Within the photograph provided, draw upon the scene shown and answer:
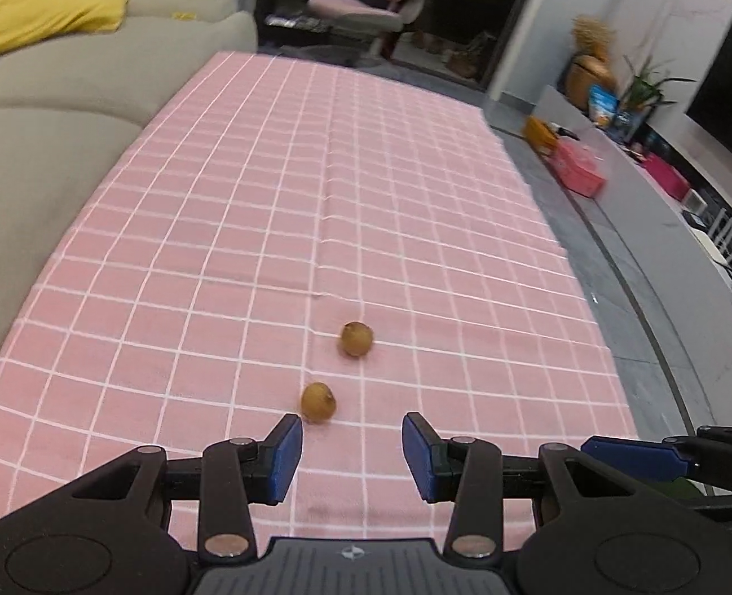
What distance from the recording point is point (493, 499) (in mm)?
72

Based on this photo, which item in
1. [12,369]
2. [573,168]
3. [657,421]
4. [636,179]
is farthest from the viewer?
[573,168]

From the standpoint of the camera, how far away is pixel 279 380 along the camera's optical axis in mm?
295

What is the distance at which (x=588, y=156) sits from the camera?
6.106 ft

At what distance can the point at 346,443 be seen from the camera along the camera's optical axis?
27.7 centimetres

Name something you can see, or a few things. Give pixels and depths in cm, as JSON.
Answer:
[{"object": "pink checked cloth", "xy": [293, 200], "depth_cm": 44.7}]

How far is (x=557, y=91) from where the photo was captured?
2289mm

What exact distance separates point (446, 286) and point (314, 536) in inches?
10.79

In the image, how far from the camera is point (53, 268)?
29.7cm

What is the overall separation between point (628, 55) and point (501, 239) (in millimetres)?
2387

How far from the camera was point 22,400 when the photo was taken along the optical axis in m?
0.22

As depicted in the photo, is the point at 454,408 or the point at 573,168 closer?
the point at 454,408

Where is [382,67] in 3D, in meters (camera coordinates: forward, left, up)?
(2.006, -0.094, 1.225)

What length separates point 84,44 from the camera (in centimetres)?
65.5

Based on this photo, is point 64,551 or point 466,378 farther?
point 466,378

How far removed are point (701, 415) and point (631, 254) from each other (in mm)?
830

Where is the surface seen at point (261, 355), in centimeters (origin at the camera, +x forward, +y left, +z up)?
(30.5, 7.7, -4.2)

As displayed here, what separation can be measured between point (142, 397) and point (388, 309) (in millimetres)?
216
